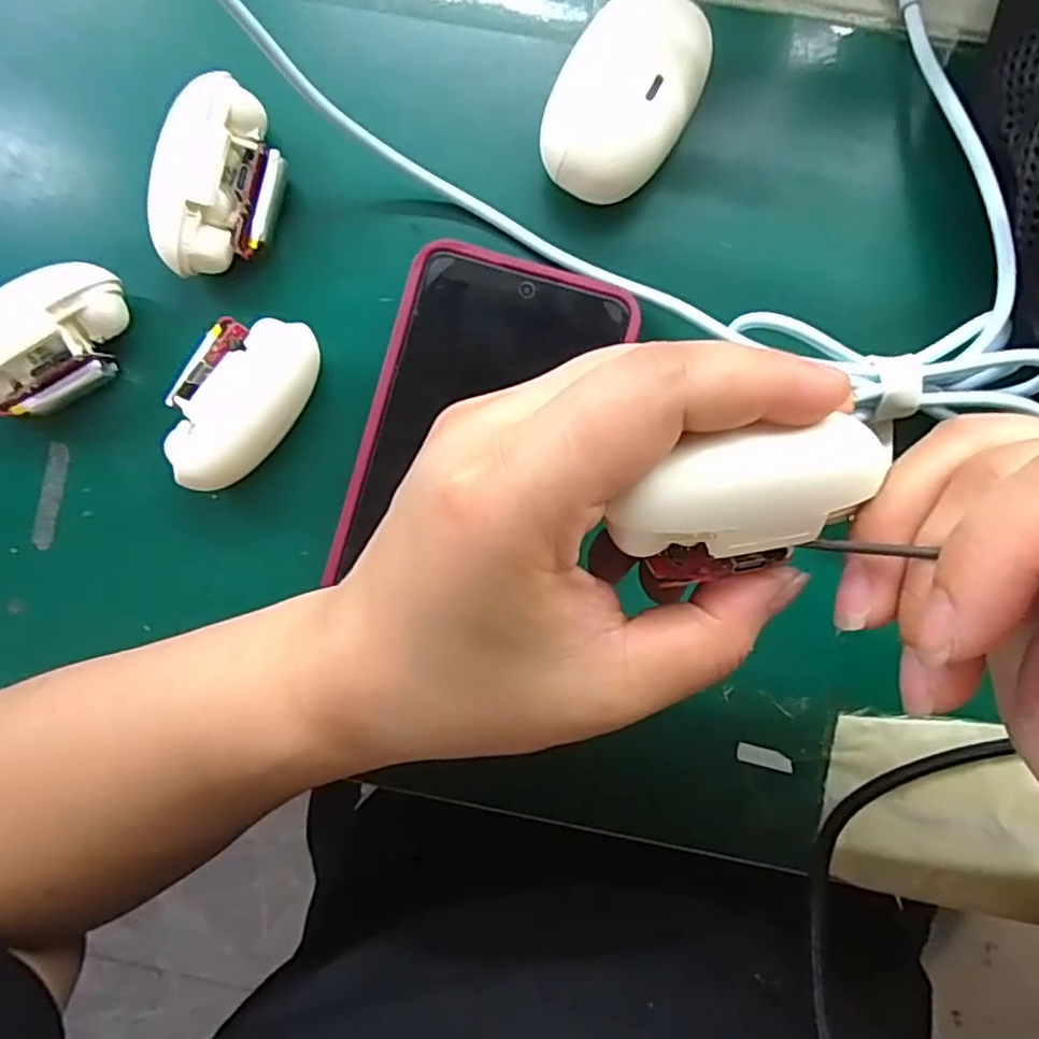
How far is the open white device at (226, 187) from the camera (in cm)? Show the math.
Endpoints: (227, 71), (183, 278)
Actual span ≈ 7.3 cm
Span in the image = sqrt((227 - 183)^2 + (278 - 71)^2) = 212 px
Focal length ≈ 690 px
Depth = focal length * actual span / span in the image = 690 * 7.3 / 212 = 23.8 cm
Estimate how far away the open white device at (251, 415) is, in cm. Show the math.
Endpoints: (296, 322), (187, 489)
Actual span ≈ 7.0 cm
Span in the image = sqrt((296 - 187)^2 + (489 - 322)^2) = 199 px
Depth = focal length * actual span / span in the image = 690 * 7.0 / 199 = 24.3 cm
